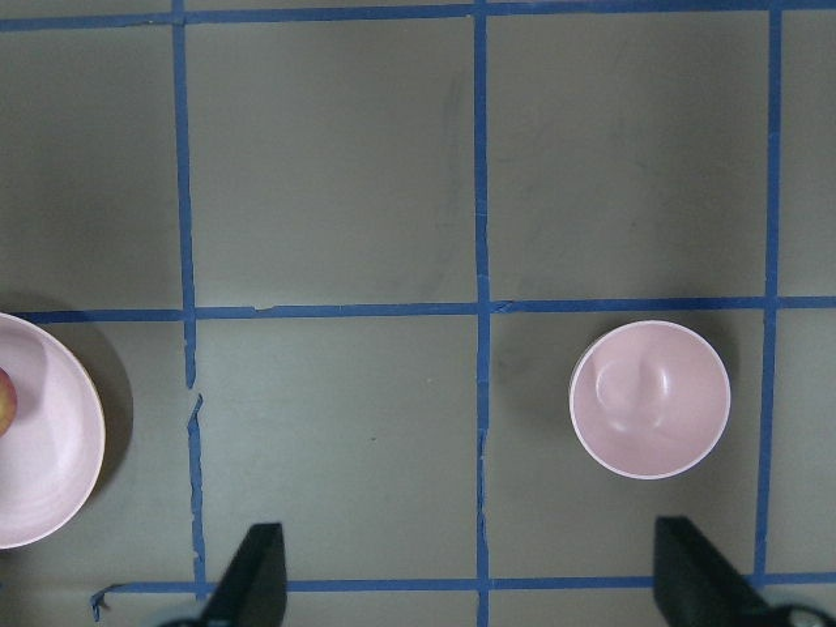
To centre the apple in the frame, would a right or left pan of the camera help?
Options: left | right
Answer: left
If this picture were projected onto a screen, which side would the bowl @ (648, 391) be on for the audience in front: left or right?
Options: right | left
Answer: right
